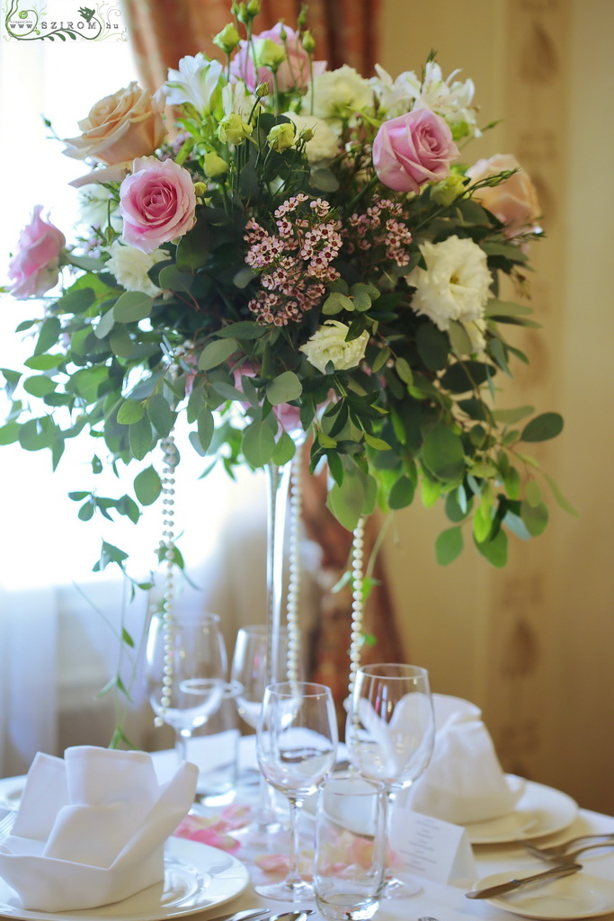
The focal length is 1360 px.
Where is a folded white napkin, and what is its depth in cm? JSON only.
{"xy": [463, 769], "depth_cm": 140.8}
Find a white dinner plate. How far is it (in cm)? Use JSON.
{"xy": [527, 817], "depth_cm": 141.7}
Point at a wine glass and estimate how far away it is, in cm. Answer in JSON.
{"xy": [391, 731], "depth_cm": 127.7}
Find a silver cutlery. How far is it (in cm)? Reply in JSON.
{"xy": [523, 881], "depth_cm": 123.3}
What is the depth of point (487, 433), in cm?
135.6
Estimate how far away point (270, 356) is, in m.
1.238
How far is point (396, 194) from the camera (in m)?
1.290
